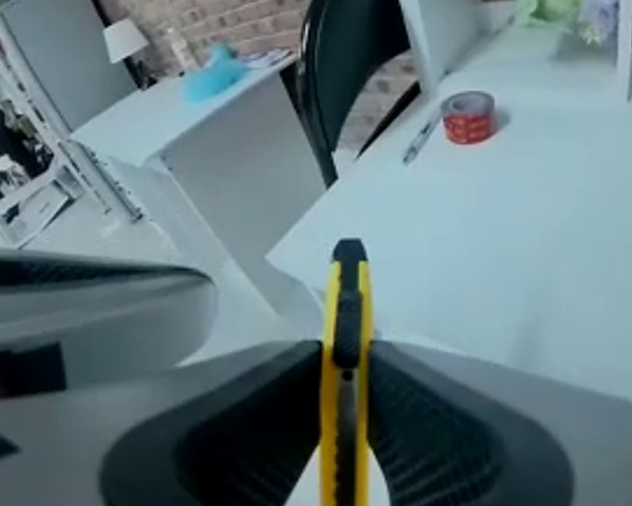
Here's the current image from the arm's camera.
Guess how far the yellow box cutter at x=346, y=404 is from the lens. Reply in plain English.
In camera coordinates, the yellow box cutter at x=346, y=404 has a depth of 0.116 meters.
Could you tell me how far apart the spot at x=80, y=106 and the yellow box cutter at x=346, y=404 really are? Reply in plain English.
The segment joining the spot at x=80, y=106 and the yellow box cutter at x=346, y=404 has a length of 2.255 meters.
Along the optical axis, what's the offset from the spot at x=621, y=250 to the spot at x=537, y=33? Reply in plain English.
The spot at x=537, y=33 is more remote from the camera than the spot at x=621, y=250 by 0.246 meters.
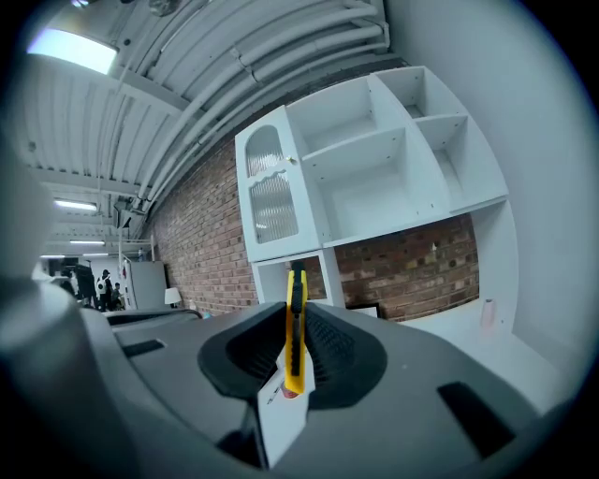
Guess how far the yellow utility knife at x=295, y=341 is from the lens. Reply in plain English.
In camera coordinates, the yellow utility knife at x=295, y=341 has a depth of 0.103 meters.
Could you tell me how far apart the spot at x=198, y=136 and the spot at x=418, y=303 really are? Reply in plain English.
The segment joining the spot at x=198, y=136 and the spot at x=418, y=303 has a length of 2.180 meters.
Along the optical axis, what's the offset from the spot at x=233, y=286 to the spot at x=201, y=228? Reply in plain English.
The spot at x=201, y=228 is more remote from the camera than the spot at x=233, y=286 by 0.196 meters.
